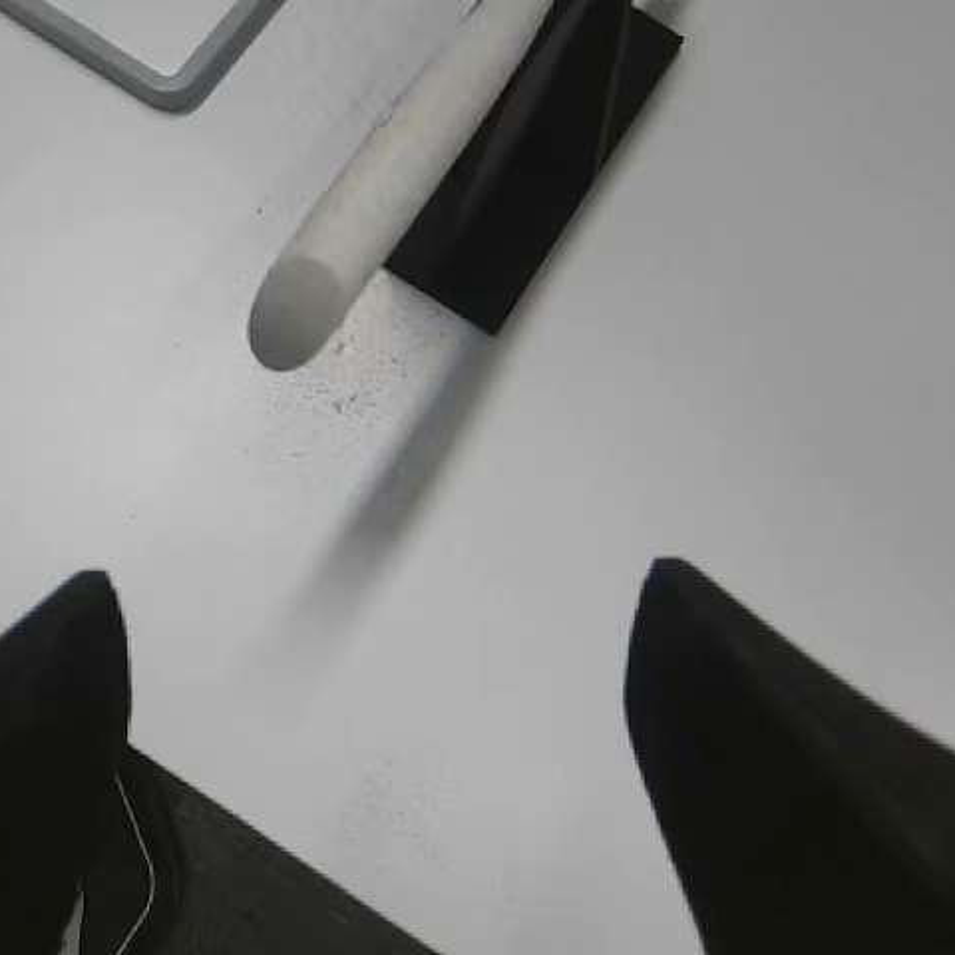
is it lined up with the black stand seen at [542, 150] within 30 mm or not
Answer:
no
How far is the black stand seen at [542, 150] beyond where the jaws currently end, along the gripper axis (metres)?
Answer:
About 0.285 m, forward only.
